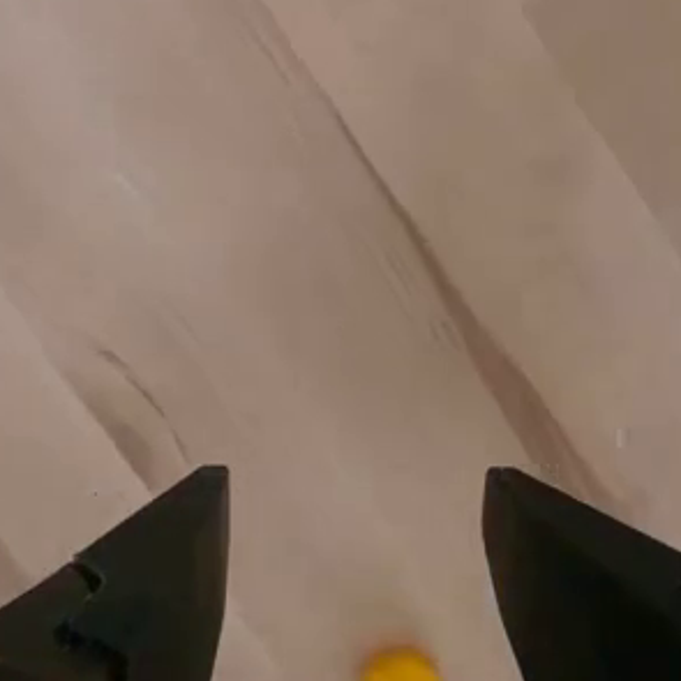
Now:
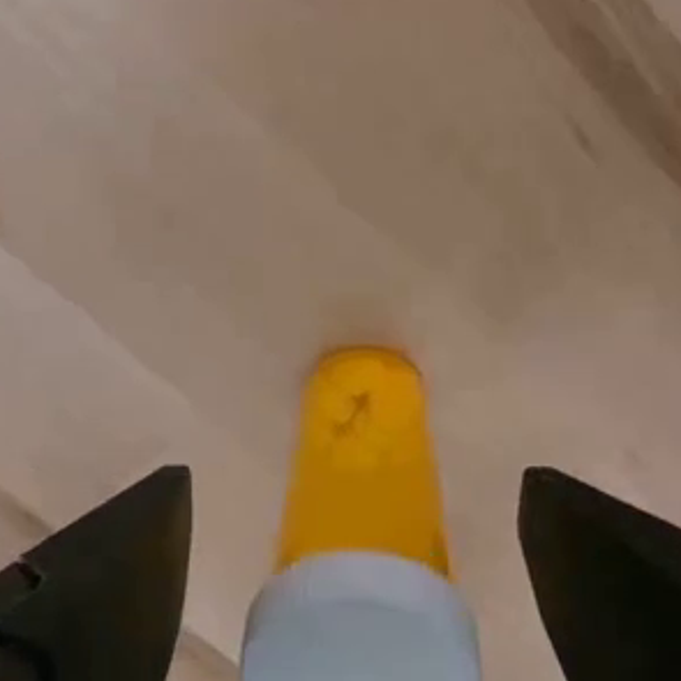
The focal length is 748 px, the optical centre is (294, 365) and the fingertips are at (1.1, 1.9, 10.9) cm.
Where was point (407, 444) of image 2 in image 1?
out of view
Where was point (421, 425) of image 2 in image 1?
out of view
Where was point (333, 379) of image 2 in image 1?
[382, 674]
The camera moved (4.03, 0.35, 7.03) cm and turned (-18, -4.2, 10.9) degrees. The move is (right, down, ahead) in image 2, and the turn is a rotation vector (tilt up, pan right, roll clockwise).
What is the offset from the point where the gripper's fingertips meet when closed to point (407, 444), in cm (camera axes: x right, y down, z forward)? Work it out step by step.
Same point in image 1: out of view, so can't triangulate
Depth by eye: about 10.4 cm
Right of the camera = (x - centre x) * depth / focal length = (407 - 294) * 10.4 / 748 = 1.6 cm
Down from the camera = (y - centre y) * depth / focal length = (444 - 365) * 10.4 / 748 = 1.1 cm
Offset = (right, down, depth) - fingertips = (1.6, 1.1, 10.4) - (1.1, 1.9, 10.9) = (0.5, -0.8, -0.5) cm
Would closing now pinch that exact spot? yes
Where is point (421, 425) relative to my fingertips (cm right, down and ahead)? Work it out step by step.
Same point in image 1: out of view, so can't triangulate
Depth by eye: about 11.2 cm
Right of the camera = (x - centre x) * depth / focal length = (421 - 294) * 11.2 / 748 = 1.9 cm
Down from the camera = (y - centre y) * depth / focal length = (425 - 365) * 11.2 / 748 = 0.9 cm
Offset = (right, down, depth) - fingertips = (1.9, 0.9, 11.2) - (1.1, 1.9, 10.9) = (0.8, -1.0, 0.3) cm
Would closing now pinch that exact spot? maybe
